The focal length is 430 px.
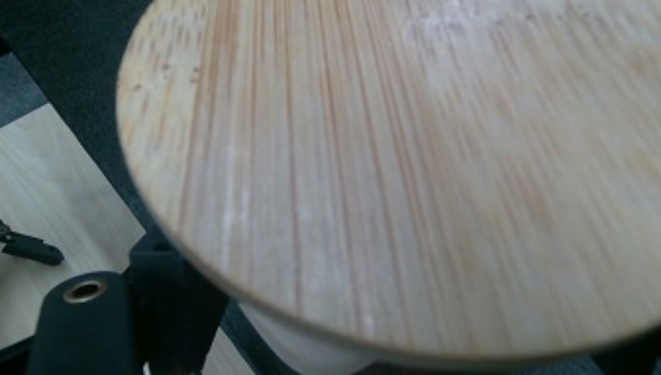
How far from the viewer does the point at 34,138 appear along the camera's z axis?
1.476 ft

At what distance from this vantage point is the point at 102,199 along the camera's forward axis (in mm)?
409

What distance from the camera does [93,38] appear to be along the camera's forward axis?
18.7 centimetres

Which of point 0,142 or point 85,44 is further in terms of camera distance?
point 0,142

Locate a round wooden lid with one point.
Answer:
[436, 142]

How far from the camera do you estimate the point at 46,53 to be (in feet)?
0.596

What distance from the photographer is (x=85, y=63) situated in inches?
7.02

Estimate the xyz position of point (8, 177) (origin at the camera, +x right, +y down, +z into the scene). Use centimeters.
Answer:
(-31.8, -1.0, 42.8)

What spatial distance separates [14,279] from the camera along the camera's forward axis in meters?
0.370

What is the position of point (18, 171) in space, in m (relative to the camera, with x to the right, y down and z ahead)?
(-0.311, -0.016, 0.431)

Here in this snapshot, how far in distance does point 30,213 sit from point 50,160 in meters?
0.060

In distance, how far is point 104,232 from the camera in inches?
15.35

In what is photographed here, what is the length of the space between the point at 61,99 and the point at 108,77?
0.019 meters

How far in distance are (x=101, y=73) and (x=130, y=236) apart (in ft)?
0.798

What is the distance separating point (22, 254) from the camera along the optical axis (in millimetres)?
350

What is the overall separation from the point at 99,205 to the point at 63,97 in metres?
0.267
